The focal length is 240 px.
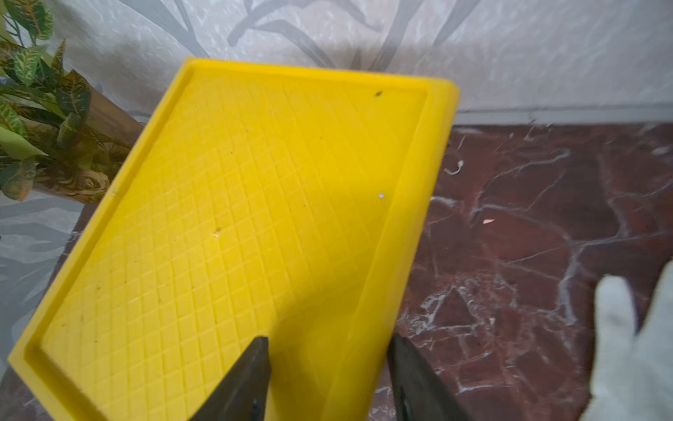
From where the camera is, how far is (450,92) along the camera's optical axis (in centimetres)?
11.1

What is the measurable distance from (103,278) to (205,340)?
8.5 cm

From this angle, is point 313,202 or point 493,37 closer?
point 313,202

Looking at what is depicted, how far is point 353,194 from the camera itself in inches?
4.47

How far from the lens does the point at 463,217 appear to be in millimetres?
302

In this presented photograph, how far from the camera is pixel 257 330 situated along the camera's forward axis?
0.356 feet

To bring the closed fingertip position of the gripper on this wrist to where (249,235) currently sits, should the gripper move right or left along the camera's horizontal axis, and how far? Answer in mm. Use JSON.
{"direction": "left", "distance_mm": 43}

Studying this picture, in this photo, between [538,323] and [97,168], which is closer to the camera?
[538,323]

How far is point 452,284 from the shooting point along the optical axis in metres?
0.282

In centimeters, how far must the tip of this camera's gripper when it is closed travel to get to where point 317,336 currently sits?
0.8

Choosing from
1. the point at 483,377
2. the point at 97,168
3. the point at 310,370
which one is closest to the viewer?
the point at 310,370

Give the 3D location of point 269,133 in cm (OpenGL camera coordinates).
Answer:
(-3.6, 4.4, -14.1)

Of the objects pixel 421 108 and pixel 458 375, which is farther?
pixel 458 375

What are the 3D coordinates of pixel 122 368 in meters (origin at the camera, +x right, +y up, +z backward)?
(-0.106, -0.075, -0.121)

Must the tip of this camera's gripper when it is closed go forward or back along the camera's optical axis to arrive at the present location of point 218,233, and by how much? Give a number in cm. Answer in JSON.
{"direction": "forward", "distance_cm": 3.5}

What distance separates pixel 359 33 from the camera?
0.962ft

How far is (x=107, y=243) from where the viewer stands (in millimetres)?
151

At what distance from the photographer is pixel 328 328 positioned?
0.099 metres

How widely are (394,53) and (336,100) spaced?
0.765 ft

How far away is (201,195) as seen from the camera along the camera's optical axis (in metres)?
0.142

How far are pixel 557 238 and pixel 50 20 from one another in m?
0.685

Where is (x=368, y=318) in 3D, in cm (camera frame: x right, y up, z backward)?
(1.5, -3.8, -9.1)

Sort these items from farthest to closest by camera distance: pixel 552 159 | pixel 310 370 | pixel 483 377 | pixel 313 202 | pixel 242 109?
pixel 552 159 > pixel 483 377 > pixel 242 109 > pixel 313 202 > pixel 310 370

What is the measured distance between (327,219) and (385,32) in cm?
27.8

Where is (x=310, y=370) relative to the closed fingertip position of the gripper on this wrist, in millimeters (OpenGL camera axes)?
(-8, -10, -1)

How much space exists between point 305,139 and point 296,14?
0.801 feet

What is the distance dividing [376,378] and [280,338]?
43 mm
